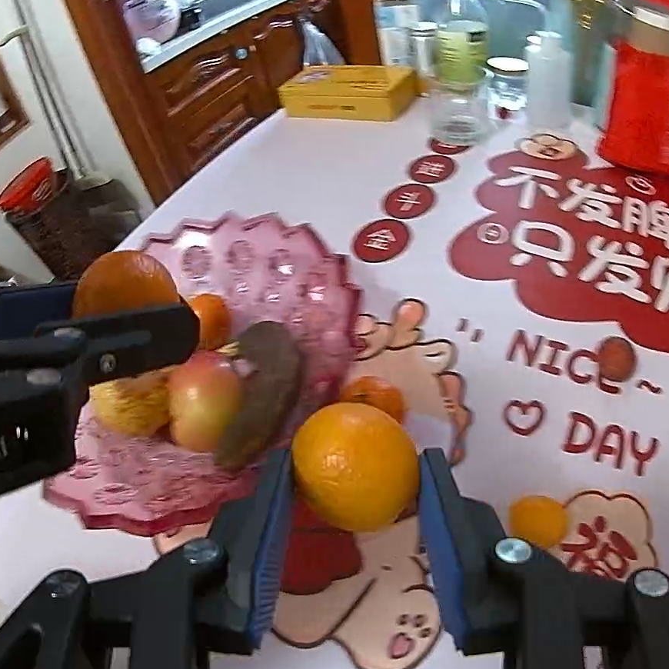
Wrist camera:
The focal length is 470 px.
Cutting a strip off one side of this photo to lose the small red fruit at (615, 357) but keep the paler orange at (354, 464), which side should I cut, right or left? right
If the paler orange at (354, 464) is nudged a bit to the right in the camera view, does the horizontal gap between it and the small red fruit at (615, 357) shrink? yes
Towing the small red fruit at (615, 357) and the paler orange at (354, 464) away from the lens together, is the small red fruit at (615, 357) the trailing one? no
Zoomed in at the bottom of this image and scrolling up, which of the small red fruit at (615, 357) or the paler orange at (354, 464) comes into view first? the paler orange
